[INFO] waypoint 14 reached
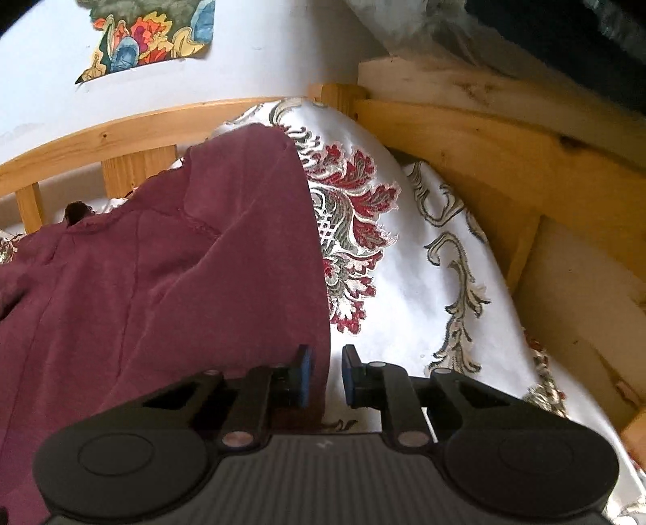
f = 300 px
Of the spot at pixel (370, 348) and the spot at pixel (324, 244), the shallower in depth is the spot at pixel (370, 348).
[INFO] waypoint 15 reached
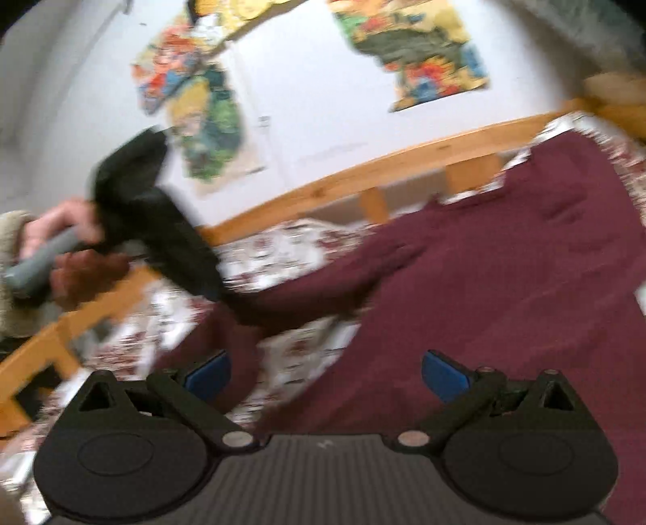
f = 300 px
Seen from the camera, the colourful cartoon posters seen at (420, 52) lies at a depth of nineteen inches.
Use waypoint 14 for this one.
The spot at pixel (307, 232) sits seven inches from the camera.
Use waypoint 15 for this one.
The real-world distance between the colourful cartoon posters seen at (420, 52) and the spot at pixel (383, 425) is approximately twenty-seven inches.
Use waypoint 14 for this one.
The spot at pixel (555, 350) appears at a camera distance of seven inches.
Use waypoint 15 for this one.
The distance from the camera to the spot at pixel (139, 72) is twenty-eight inches.
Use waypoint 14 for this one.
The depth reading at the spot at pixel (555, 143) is five inches.
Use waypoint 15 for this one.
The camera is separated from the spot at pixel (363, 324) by fifteen inches.
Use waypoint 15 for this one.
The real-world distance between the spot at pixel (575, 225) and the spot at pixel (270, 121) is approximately twenty-seven inches.
